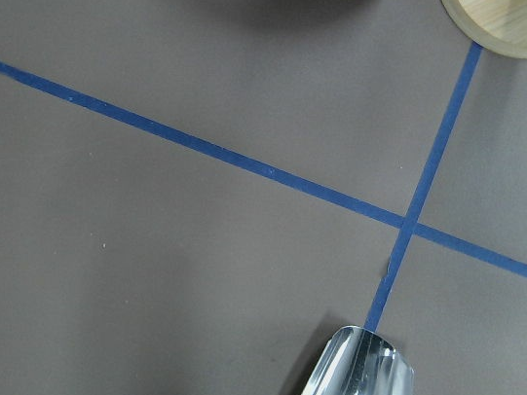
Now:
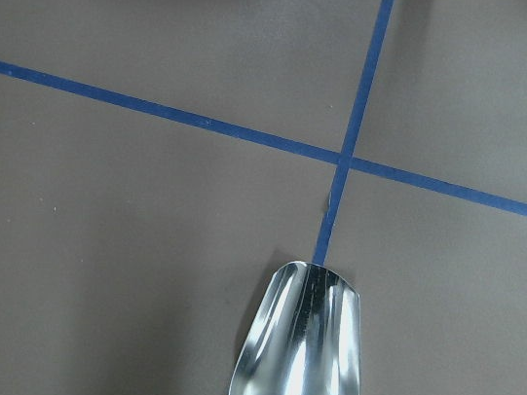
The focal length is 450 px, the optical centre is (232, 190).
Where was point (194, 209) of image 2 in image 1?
[247, 260]
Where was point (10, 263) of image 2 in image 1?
[52, 296]
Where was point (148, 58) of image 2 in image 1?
[216, 98]
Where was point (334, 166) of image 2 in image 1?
[397, 230]
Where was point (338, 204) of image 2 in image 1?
[397, 270]
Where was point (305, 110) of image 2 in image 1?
[373, 168]
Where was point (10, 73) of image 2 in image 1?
[71, 99]
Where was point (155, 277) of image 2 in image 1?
[200, 327]
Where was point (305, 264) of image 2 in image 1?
[360, 329]
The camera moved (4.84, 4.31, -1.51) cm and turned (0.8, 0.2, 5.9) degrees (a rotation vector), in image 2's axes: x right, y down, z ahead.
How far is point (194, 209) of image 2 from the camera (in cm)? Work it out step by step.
Match in image 1: (247, 260)
Lens distortion: small
Corrected for the turn = (247, 260) rotated by (-0.8, -0.2, -5.9) degrees = (253, 265)
Shift in x = 253 - 194 = 59 px
Pixels from centre = 253 - 232 = 21 px
Depth = (focal length * move right - pixels from centre * move ahead) / shift = (450 * 4.84 - 21 * (-1.51)) / 59 = (2178 - (-31.71)) / 59 = 2209.71 / 59 = 37.5 cm
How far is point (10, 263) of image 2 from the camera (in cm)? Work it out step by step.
Match in image 1: (52, 296)
Lens distortion: small
Corrected for the turn = (52, 296) rotated by (-0.8, -0.2, -5.9) degrees = (62, 321)
Shift in y = 321 - 263 = 58 px
Pixels from centre = 321 - 190 = 131 px
Depth = (focal length * move down - pixels from centre * move ahead) / shift = (450 * 4.31 - 131 * (-1.51)) / 58 = (1939.5 - (-197.81)) / 58 = 2137.31 / 58 = 36.9 cm
